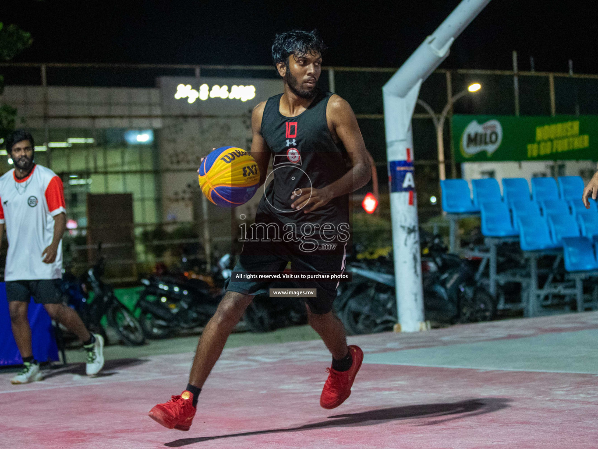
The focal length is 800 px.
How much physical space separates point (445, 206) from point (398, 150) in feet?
14.1

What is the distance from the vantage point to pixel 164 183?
70.5 ft

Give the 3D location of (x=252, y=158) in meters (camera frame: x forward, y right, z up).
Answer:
(4.22, -0.24, 0.35)

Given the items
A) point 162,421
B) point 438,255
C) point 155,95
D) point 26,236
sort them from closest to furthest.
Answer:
1. point 162,421
2. point 26,236
3. point 438,255
4. point 155,95

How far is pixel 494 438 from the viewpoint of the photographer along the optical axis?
11.9 feet

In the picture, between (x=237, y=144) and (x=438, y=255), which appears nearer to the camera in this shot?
(x=438, y=255)

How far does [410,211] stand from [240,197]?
5.10 m

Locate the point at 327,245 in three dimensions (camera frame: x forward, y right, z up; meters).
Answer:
(4.00, 0.14, -0.11)

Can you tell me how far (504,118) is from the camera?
61.1 feet

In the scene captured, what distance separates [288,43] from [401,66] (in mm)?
4940

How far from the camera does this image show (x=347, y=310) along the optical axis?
10491mm

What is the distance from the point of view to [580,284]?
11356 mm

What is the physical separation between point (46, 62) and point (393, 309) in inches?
439

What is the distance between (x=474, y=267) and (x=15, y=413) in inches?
376

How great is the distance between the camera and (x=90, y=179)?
66.9 feet

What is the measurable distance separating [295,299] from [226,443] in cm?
820

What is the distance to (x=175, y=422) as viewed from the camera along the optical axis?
374 centimetres

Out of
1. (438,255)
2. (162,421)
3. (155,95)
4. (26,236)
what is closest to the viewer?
(162,421)

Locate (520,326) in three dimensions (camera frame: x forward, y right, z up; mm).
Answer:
(8631, 2374, -1091)

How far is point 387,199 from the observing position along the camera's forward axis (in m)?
24.5

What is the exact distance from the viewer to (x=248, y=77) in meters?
19.5

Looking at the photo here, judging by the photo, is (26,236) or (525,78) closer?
(26,236)

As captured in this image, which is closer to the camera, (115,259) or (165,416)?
(165,416)
